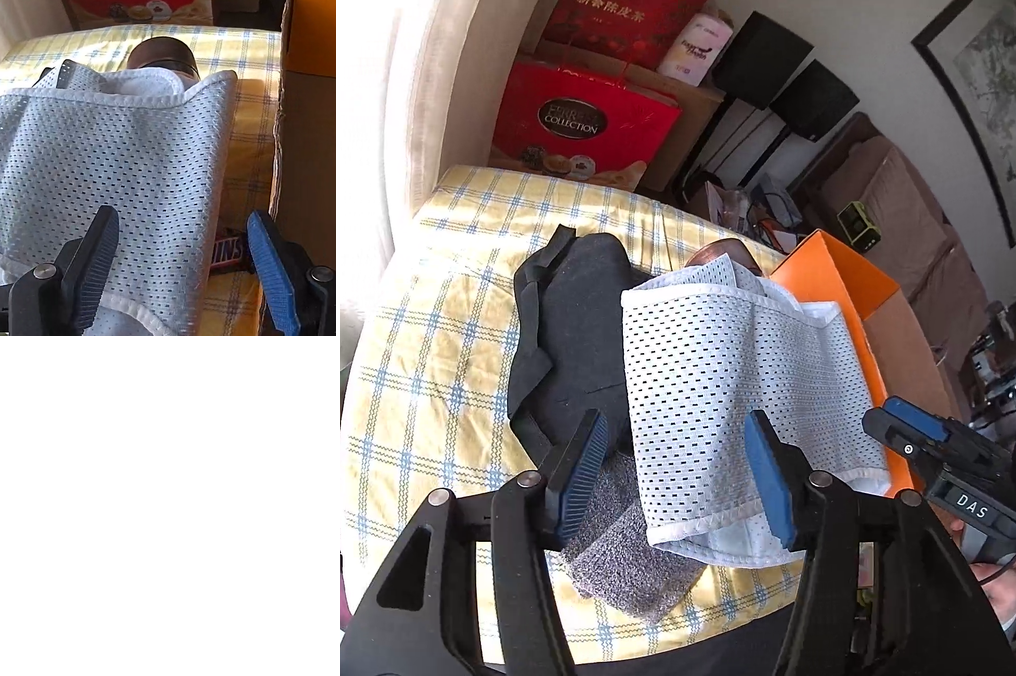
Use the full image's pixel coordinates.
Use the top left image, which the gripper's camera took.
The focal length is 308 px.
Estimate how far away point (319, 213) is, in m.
0.21
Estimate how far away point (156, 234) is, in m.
0.13
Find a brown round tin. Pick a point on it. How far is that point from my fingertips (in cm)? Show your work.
Where the fingertips would meet: at (185, 218), depth: about 12.9 cm
Brown round tin: at (163, 54), depth: about 24.6 cm
Forward = object depth - fingertip depth = 24.6 - 12.9 = 11.7 cm
Right of the fingertips: about -1.7 cm
Down from the fingertips: about -10.2 cm
Straight-line distance = sqrt(forward^2 + right^2 + down^2) = sqrt(11.7^2 + (-1.7)^2 + (-10.2)^2) = 15.6 cm
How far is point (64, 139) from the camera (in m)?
0.16
